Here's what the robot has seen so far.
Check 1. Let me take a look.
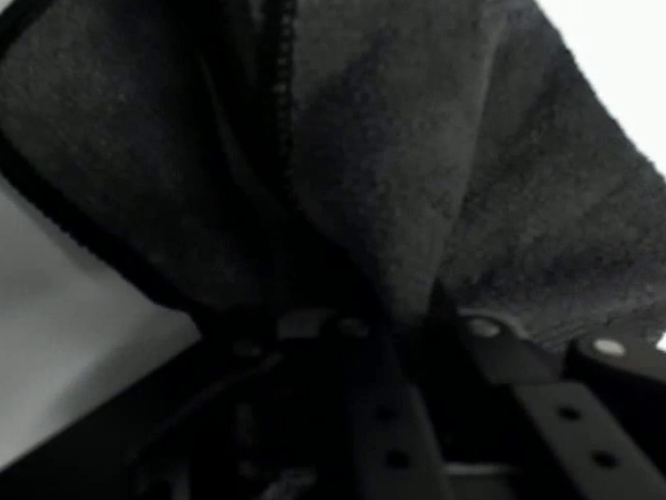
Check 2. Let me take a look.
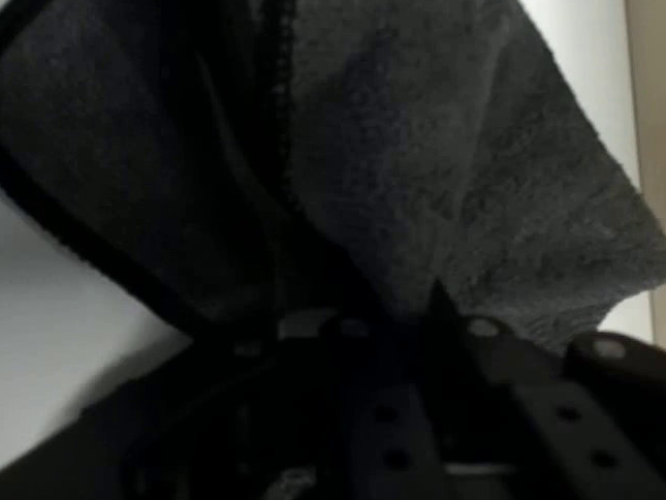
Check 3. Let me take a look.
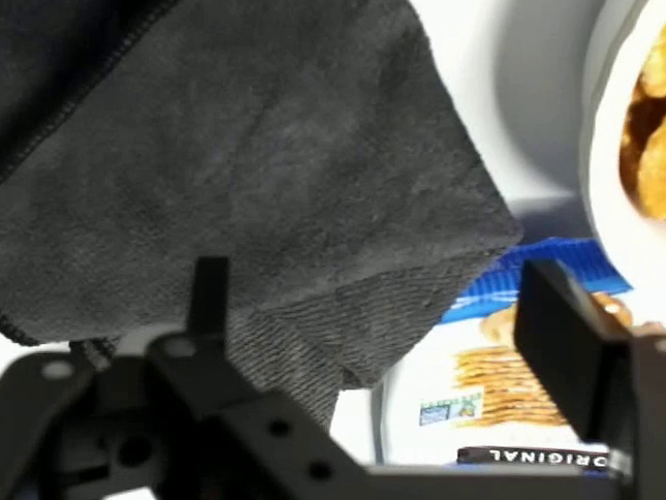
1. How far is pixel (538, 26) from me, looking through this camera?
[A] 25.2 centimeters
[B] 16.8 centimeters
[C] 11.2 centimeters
A
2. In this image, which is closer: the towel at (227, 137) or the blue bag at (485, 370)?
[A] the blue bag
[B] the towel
B
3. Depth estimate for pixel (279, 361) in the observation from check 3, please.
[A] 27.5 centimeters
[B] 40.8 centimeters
A
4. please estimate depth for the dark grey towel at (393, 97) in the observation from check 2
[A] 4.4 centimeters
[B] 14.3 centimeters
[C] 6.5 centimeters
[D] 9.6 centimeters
B
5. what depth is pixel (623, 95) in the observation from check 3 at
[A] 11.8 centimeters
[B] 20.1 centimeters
B
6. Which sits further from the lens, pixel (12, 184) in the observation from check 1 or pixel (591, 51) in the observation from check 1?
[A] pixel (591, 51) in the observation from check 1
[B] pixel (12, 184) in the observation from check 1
A
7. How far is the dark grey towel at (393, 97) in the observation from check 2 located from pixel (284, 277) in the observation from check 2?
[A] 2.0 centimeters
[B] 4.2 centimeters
B
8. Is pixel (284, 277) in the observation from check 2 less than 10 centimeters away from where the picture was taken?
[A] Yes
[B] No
B
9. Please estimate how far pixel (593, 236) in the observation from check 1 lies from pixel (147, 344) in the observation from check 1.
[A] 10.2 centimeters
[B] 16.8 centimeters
A
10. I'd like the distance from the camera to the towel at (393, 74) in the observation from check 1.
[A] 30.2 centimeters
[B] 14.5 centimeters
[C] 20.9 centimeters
B
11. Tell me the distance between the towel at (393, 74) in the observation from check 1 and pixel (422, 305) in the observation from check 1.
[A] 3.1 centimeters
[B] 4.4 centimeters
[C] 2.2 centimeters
B
